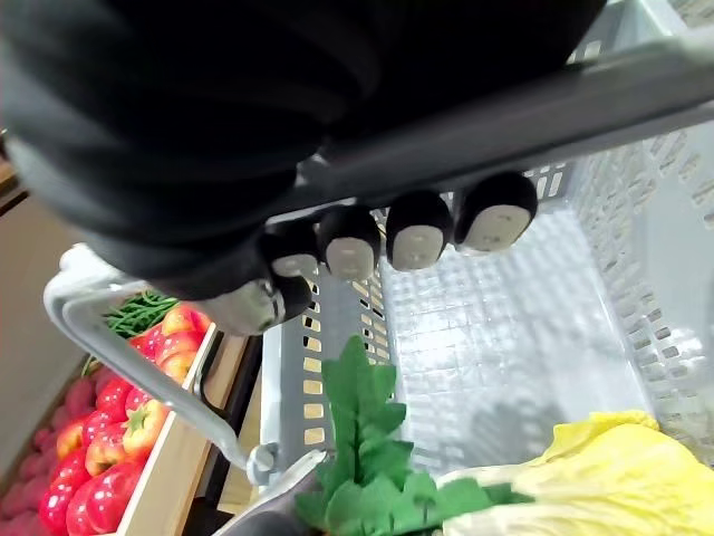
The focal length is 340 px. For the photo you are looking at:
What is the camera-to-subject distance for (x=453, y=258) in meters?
0.382

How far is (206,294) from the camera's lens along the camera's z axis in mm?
81

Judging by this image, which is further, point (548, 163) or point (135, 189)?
point (548, 163)

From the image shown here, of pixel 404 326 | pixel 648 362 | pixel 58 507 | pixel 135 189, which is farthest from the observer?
pixel 58 507

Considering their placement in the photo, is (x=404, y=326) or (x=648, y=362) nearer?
(x=648, y=362)

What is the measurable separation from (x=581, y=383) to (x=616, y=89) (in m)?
0.308

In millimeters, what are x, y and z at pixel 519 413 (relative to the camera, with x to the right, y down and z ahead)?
(156, 121, 308)

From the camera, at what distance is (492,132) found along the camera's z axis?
70 mm

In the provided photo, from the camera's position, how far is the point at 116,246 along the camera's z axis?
0.210 ft

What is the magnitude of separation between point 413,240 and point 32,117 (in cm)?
7.5

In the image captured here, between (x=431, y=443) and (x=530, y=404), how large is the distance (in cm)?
9.8

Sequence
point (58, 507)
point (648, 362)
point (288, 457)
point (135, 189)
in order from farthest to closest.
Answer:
point (58, 507), point (648, 362), point (288, 457), point (135, 189)

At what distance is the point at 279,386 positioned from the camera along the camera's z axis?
198mm

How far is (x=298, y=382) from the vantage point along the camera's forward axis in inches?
8.26

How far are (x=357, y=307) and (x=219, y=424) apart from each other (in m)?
0.161

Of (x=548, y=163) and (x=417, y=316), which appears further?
(x=417, y=316)

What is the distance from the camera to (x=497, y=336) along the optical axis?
337mm

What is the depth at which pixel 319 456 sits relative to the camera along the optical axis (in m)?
0.170

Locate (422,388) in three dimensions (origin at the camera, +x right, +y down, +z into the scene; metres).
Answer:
(0.075, 0.108, 0.341)

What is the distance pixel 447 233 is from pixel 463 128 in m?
0.027

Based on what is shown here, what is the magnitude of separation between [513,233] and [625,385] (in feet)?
0.967

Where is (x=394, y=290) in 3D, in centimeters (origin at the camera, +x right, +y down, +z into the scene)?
(5.4, 1.1, 39.2)

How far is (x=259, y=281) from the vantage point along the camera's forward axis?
3.56 inches
